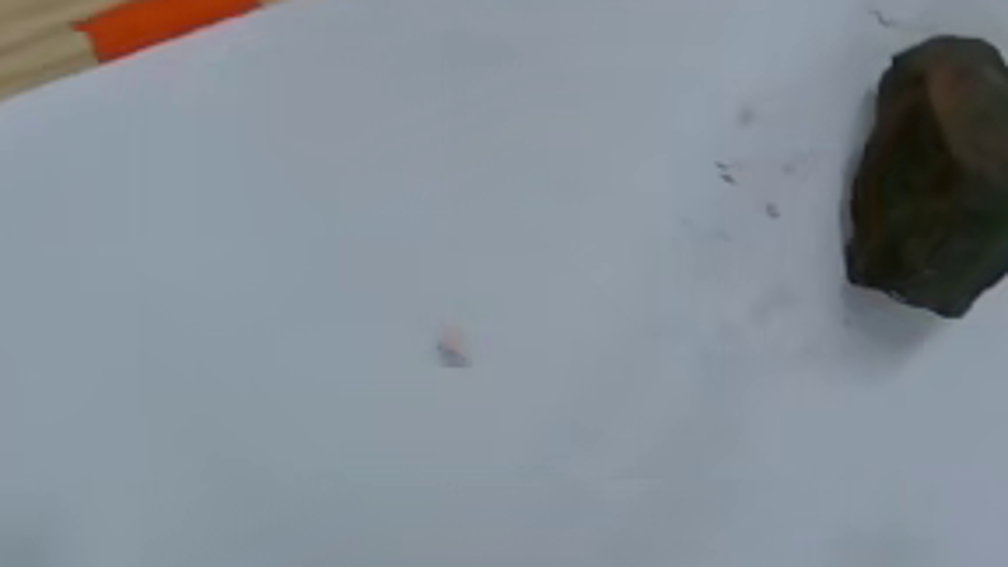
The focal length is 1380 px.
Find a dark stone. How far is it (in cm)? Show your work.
Pixel: (957, 204)
Edge pixels: (926, 307), (997, 54)
Size in the image = √((997 − 926)² + (307 − 54)²) = 263 px
Real size ≈ 2.9 cm
Depth = focal length × real size ÷ size in the image = 1380 × 2.9 ÷ 263 = 15.2 cm
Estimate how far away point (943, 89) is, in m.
0.147
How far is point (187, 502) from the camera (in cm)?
17.1
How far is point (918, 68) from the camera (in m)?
0.150
